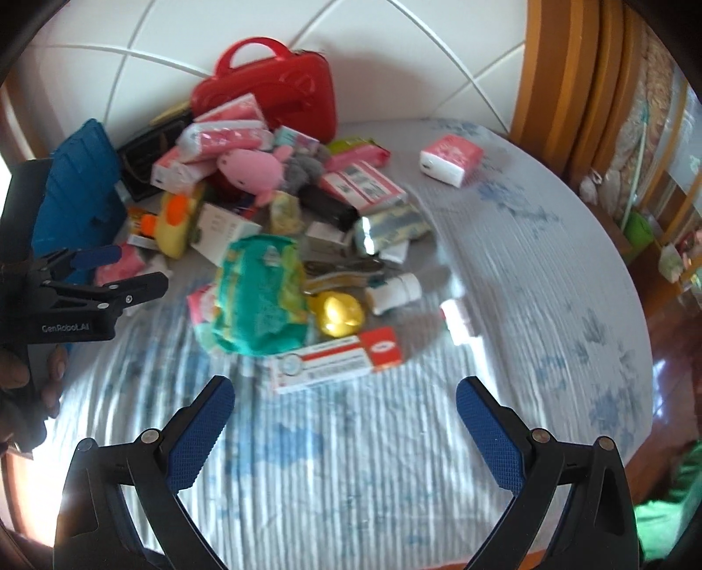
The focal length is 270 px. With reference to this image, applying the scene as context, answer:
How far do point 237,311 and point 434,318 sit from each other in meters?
0.223

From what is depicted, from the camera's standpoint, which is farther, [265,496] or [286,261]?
[286,261]

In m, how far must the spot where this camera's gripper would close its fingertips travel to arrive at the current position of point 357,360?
0.142

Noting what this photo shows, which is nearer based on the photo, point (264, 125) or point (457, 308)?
point (457, 308)

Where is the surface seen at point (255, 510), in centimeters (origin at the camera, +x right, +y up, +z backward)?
(-9.7, -22.1, -20.1)

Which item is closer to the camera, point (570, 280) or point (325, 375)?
point (325, 375)

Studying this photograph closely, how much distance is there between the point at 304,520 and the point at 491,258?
0.410 metres

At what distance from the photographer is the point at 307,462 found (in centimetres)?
23.3

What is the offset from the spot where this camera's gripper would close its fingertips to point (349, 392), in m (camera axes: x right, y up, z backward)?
(0.000, -0.063, -0.141)

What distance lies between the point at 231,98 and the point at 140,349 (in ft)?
1.569

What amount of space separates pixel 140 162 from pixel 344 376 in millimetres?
698

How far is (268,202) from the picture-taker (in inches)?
15.10

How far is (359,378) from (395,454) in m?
0.090

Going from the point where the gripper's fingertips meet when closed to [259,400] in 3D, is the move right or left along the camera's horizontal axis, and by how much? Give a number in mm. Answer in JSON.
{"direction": "left", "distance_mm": 101}

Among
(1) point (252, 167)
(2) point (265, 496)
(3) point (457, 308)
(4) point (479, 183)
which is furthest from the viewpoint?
(4) point (479, 183)

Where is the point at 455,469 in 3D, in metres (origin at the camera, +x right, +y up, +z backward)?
(0.106, -0.171, -0.212)

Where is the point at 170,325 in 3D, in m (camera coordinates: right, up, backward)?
(-0.265, -0.042, -0.334)

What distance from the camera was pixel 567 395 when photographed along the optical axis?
237 millimetres

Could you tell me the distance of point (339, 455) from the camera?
236 mm

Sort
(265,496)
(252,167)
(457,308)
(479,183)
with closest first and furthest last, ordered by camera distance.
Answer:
(265,496) < (457,308) < (252,167) < (479,183)

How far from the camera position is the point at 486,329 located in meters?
0.295

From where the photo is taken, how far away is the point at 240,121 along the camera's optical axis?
1.055 ft

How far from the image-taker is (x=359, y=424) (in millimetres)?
251

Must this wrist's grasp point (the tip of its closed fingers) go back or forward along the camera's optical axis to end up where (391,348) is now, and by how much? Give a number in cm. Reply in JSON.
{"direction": "forward", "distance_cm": 14.3}

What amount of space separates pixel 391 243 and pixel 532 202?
0.354 meters

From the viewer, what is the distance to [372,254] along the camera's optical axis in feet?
1.121

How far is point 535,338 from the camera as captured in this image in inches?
11.16
